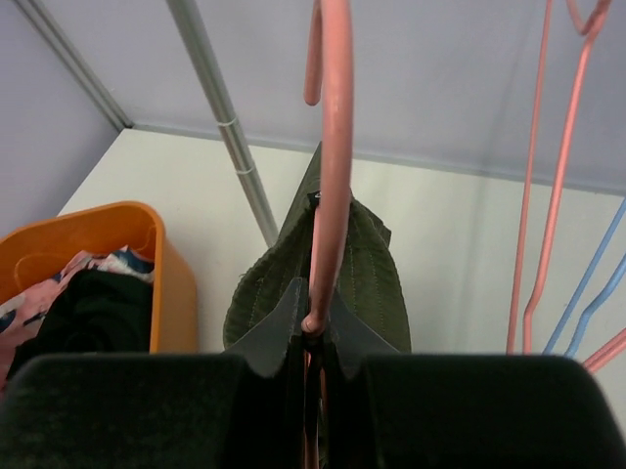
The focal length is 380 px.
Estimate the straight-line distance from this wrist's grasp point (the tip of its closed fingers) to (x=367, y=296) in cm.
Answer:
10.5

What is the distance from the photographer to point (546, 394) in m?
0.032

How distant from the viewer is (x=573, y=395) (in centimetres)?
3.2

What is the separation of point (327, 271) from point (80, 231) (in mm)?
601

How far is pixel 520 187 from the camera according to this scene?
660 mm

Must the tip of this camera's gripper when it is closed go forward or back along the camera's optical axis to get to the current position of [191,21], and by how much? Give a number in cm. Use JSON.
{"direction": "forward", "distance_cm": 13.3}

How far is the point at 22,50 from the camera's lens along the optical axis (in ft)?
2.315

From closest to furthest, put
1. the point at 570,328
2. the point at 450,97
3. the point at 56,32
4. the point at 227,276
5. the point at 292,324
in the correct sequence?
the point at 292,324
the point at 570,328
the point at 450,97
the point at 227,276
the point at 56,32

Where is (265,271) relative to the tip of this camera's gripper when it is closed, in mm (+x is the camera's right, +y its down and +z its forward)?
(-30, 1, 86)

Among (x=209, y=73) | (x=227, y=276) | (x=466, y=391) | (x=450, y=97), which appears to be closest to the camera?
(x=466, y=391)

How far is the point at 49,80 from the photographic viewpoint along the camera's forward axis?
2.503 feet

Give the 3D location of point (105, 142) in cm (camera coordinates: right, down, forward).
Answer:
(-51.1, -23.3, 91.7)

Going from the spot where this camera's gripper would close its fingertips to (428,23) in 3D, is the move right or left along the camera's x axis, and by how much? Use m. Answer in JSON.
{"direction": "right", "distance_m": 0.151}

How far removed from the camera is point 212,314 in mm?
618

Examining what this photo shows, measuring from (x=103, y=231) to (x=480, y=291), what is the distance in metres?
0.581

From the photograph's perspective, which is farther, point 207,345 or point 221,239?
point 221,239

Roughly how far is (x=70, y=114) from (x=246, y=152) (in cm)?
64.3

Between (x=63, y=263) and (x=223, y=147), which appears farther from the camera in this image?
(x=223, y=147)

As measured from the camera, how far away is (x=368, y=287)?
24.6cm

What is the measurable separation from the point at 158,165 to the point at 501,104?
2.211ft

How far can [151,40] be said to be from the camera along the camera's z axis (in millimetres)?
686

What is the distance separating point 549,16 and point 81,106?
0.889 meters

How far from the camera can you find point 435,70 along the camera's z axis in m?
0.561

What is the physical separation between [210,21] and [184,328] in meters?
0.482

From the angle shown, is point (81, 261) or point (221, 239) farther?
point (221, 239)

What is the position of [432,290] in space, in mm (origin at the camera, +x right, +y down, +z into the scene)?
(177, 79, 585)

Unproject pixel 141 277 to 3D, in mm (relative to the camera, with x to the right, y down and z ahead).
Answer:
(-231, 52, 502)
